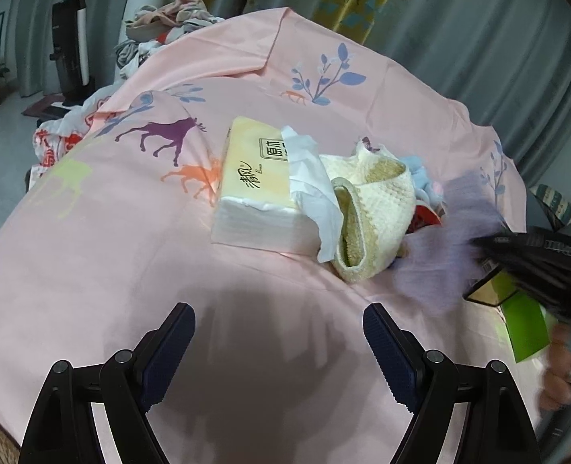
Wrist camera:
> Guess how far the cream knitted hat @ [378, 208] is from the lens.
22 cm
> Which of pixel [477, 301] and pixel [361, 358] is at the front, depth-wise?
pixel [361, 358]
> Looking at this photo, what's the depth of pixel [83, 155]?
18 cm
> Looking from the camera, how much further away is pixel [187, 231] than the pink sheet @ [121, 253]?
3 cm
> I want the one farther from the camera, pixel [139, 210] or pixel [479, 140].
pixel [479, 140]
> How far is pixel [391, 269] from where the picture was taken?
24 cm
> Length of the straight line joining pixel [139, 210] and the cream knitted hat @ [378, 208]?
21 cm
> In the actual world, the pink sheet @ [121, 253] is how far from pixel [391, 269]?
24 cm
